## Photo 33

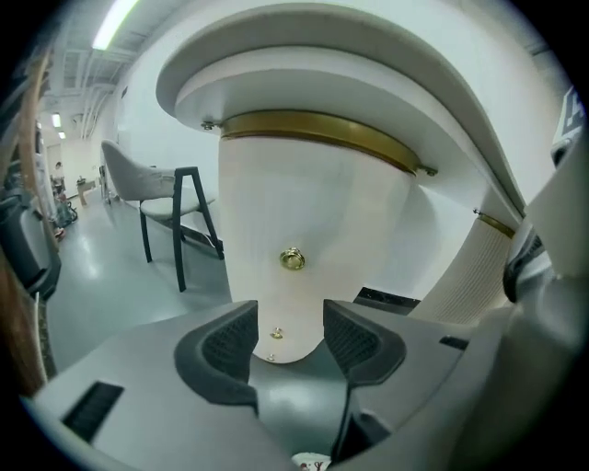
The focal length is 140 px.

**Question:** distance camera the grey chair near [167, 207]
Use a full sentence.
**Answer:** The grey chair near [167, 207] appears at a camera distance of 52.3 cm.

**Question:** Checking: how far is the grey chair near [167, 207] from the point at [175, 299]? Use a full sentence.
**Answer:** The 3D distance between the grey chair near [167, 207] and the point at [175, 299] comes to 49.8 cm.

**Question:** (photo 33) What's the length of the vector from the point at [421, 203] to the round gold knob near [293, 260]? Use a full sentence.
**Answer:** The segment joining the point at [421, 203] and the round gold knob near [293, 260] has a length of 70.9 cm.

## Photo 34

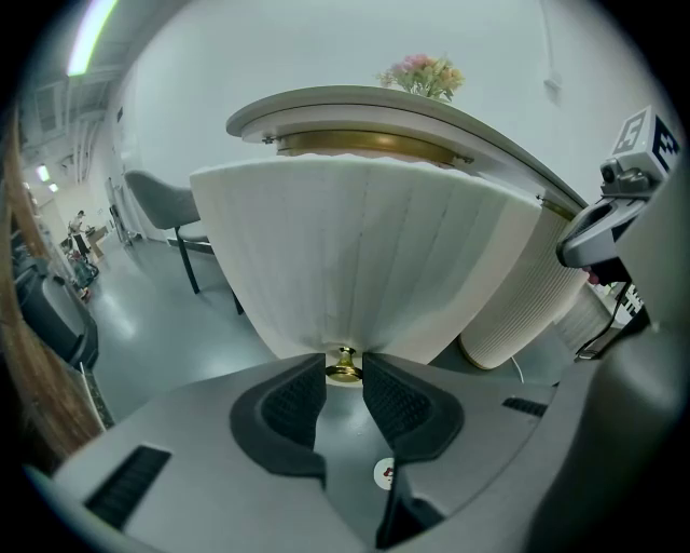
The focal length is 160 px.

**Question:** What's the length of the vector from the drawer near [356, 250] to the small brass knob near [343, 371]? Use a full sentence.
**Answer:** The drawer near [356, 250] and the small brass knob near [343, 371] are 8.0 cm apart.

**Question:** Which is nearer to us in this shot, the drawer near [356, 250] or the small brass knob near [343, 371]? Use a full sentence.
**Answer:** In the comparison between the drawer near [356, 250] and the small brass knob near [343, 371], the closer to the camera is the drawer.

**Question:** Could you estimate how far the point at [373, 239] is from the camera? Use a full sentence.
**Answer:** From the viewpoint of this photo, the point at [373, 239] is 7.0 cm away.

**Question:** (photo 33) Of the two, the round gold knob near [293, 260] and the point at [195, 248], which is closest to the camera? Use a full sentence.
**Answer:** Between the round gold knob near [293, 260] and the point at [195, 248], the one more in the foreground is the round gold knob near [293, 260].

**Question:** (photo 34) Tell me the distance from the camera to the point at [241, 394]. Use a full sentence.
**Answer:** The estimated depth of the point at [241, 394] from the camera is 4.6 cm.

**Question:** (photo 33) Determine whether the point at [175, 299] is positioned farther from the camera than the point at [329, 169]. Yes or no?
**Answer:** yes

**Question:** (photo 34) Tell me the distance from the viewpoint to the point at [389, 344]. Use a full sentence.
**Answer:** Looking through the camera, the point at [389, 344] is about 10.3 cm away.

